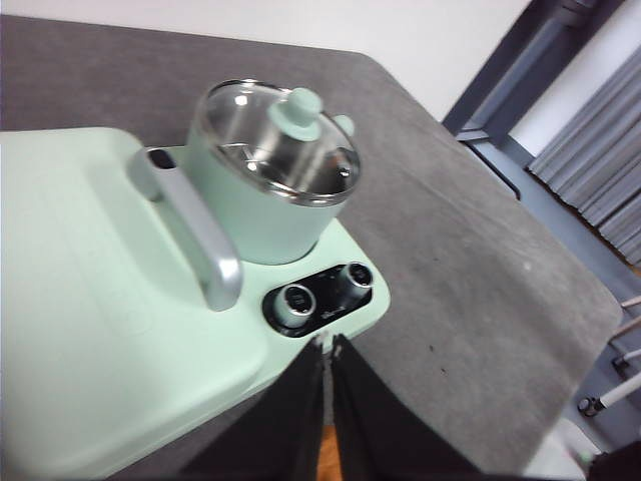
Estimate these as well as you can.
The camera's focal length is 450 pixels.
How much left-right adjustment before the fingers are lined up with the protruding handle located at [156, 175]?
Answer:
Left: 126 mm.
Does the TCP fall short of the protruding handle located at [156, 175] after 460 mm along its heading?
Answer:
No.
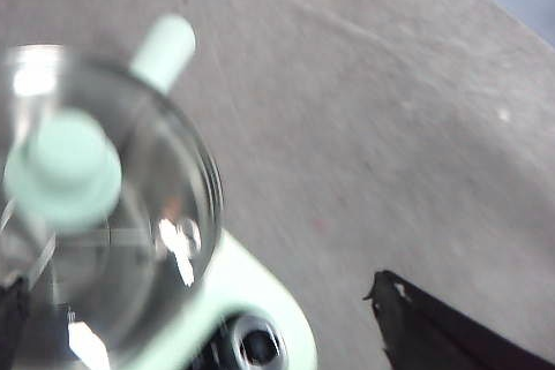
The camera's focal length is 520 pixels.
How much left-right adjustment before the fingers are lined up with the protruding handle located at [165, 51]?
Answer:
Left: 24 mm.
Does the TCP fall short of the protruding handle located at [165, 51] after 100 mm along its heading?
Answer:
Yes.
